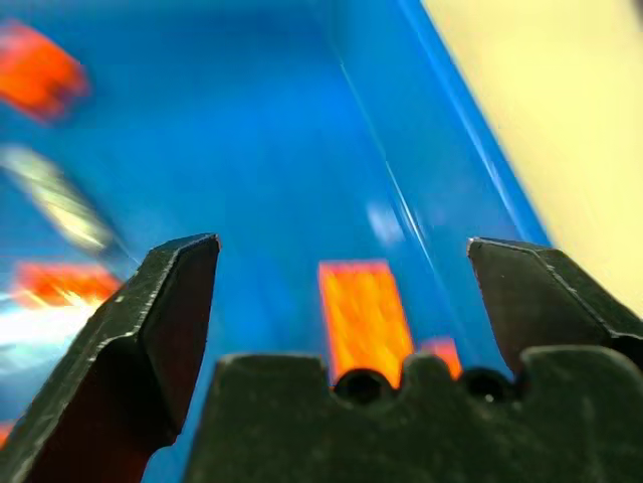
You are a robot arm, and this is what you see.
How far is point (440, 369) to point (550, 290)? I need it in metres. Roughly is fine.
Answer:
0.03
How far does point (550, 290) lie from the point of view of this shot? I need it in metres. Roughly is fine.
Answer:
0.07
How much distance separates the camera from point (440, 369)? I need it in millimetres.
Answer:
55
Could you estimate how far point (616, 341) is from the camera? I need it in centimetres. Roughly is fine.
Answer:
6
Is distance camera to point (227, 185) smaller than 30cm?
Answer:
yep
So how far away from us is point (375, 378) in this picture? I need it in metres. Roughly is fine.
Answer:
0.06
